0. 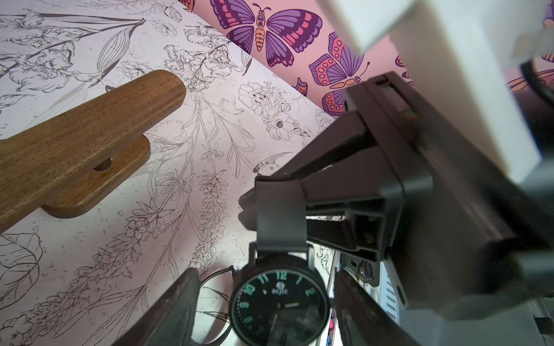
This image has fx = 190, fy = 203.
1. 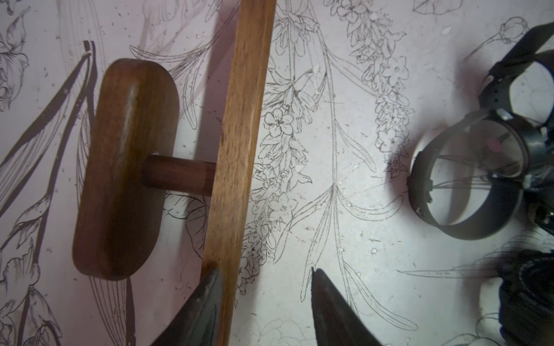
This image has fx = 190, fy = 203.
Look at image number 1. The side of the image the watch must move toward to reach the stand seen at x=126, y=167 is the left.
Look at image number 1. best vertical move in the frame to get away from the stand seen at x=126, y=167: down
